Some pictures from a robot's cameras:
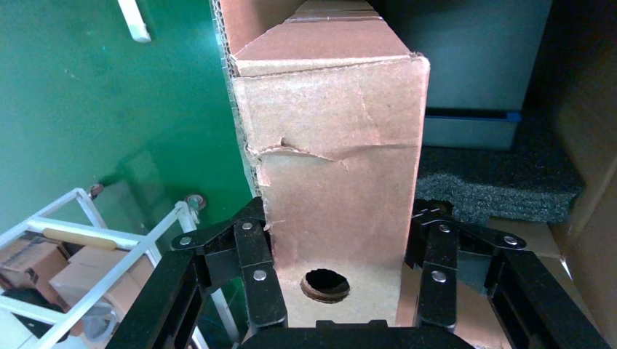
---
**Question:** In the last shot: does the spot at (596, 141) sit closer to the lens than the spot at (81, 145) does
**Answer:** Yes

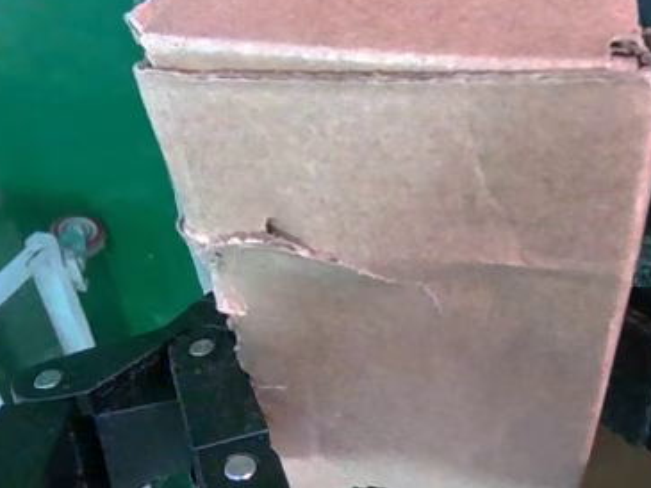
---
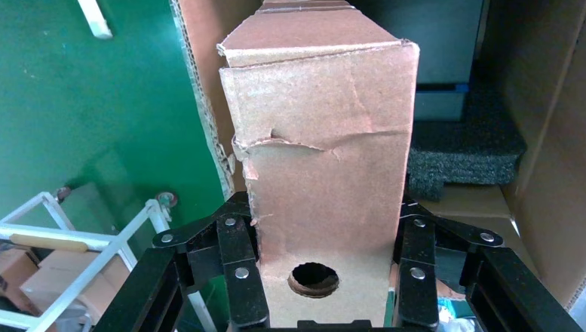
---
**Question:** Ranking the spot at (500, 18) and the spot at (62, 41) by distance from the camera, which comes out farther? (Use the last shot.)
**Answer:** The spot at (62, 41)

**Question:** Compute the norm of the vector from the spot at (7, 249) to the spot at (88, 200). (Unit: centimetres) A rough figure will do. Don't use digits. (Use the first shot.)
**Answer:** Forty-one centimetres

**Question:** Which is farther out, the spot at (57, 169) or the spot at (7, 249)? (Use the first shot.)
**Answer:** The spot at (57, 169)

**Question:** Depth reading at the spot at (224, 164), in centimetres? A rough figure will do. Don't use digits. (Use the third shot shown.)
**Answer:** Twenty-seven centimetres

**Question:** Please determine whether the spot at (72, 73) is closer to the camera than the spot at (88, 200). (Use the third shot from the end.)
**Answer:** Yes

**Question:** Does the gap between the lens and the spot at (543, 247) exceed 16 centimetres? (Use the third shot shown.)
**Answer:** Yes

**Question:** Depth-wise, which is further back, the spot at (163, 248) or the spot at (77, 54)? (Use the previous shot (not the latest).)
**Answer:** The spot at (163, 248)

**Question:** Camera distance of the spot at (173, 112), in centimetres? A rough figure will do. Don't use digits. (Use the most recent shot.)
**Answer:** One hundred thirty-three centimetres

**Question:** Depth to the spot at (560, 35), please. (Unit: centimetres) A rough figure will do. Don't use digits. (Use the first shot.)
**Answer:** Forty centimetres

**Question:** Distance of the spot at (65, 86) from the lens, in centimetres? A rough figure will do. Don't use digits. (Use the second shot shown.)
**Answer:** One hundred thirty-eight centimetres

